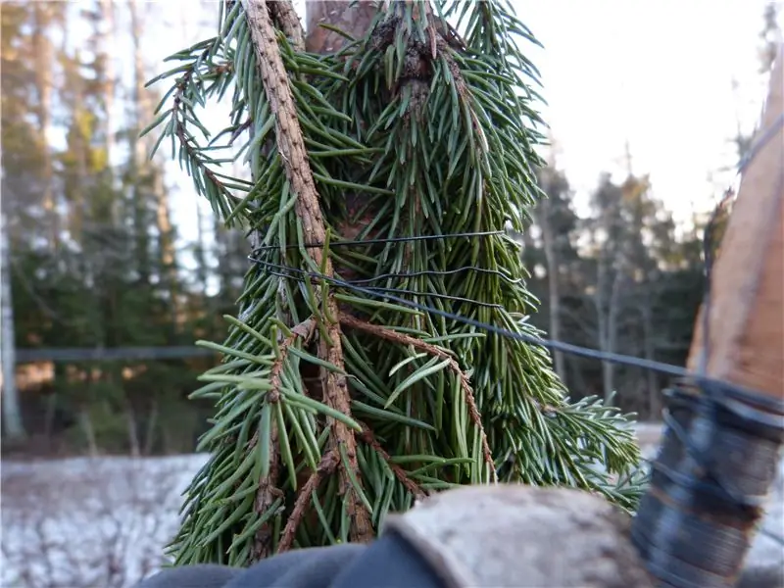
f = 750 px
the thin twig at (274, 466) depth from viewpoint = 22.2 centimetres
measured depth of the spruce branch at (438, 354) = 23.0 centimetres
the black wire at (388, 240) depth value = 23.3 centimetres
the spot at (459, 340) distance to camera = 25.0 centimetres
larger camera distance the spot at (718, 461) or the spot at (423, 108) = the spot at (423, 108)
